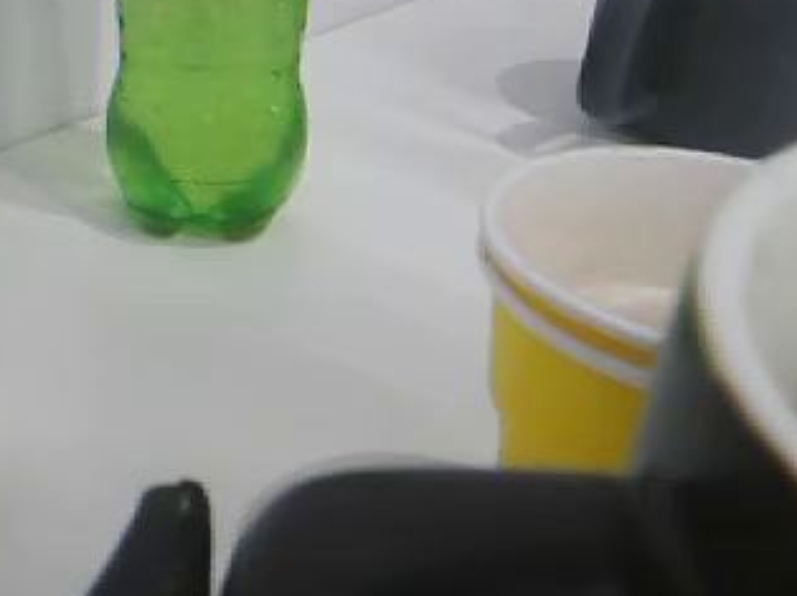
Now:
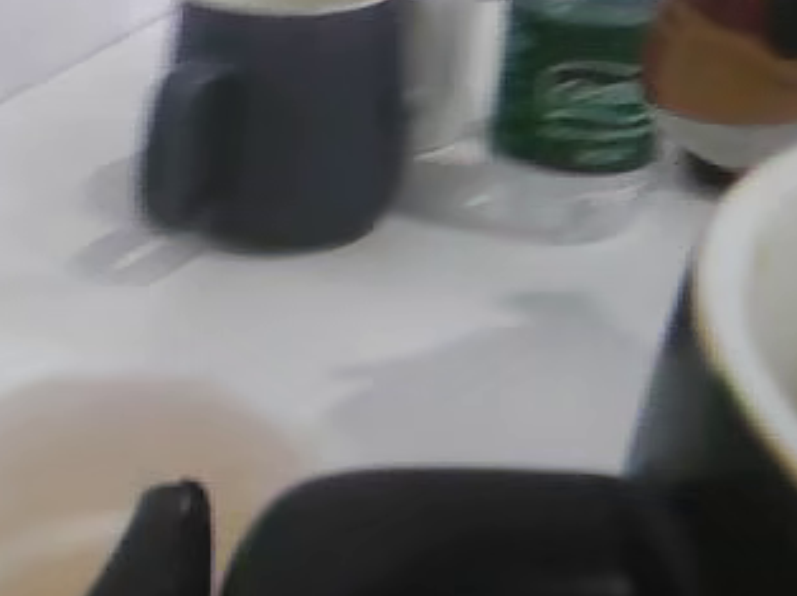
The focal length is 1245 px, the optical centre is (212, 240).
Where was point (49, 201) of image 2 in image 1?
[466, 89]
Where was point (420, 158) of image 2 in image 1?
out of view
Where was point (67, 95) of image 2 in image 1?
[472, 4]
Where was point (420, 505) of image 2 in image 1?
on the gripper
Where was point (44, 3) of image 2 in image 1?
out of view
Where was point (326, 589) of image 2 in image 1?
on the gripper
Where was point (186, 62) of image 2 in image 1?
out of view
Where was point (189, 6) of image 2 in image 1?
out of view
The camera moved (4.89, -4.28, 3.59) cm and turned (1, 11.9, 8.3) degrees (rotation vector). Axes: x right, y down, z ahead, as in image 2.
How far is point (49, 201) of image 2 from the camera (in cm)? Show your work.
In image 1: (466, 89)
Lens distortion: small
Corrected for the turn = (466, 89) rotated by (-1, -11.9, -8.3) degrees = (182, 98)
Parallax in x = 182 − 49 = 133 px
Pixels from centre = 182 − 212 = -30 px
Depth = (focal length × move right − pixels from centre × move ahead) / parallax = (1245 × 4.89 − (-30) × 3.59) / 133 = (6088.05 − (-107.7)) / 133 = 6195.75 / 133 = 46.6 cm
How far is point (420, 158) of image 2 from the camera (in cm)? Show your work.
In image 1: out of view, so can't triangulate
Depth by eye ≈ 50.7 cm
